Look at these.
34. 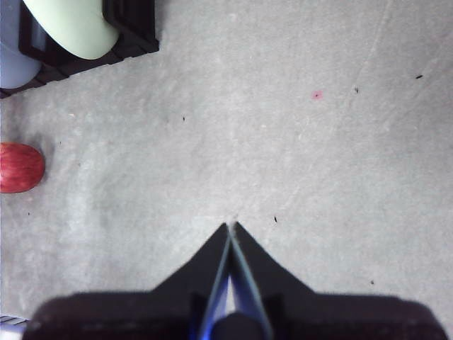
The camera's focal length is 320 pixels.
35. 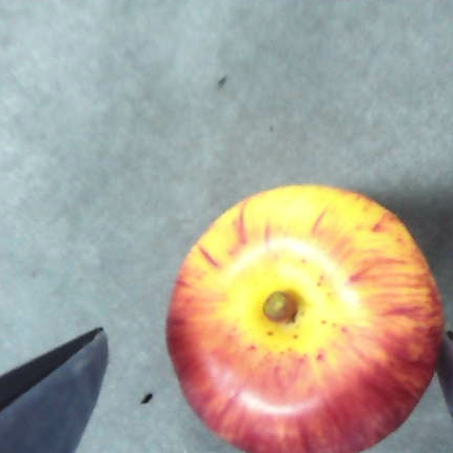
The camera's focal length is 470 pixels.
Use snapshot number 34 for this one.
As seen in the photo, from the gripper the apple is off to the left.
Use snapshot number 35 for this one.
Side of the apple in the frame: right.
